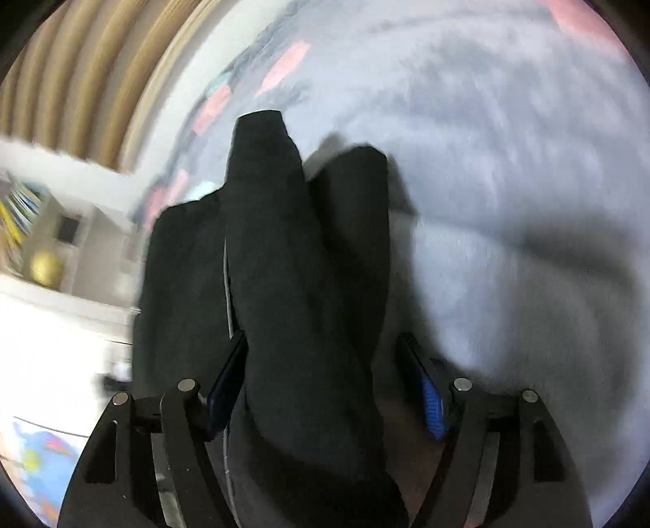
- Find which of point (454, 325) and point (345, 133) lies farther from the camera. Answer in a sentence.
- Looking at point (454, 325) and point (345, 133), the one further back is point (345, 133).
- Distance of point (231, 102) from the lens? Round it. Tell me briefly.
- The camera sees point (231, 102) at a depth of 57 cm.
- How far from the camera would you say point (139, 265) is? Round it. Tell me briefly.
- From the lens, point (139, 265) is about 103 cm away.
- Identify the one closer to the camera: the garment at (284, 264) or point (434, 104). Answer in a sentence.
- In this photo, of the garment at (284, 264) and point (434, 104), the one closer to the camera is the garment at (284, 264).
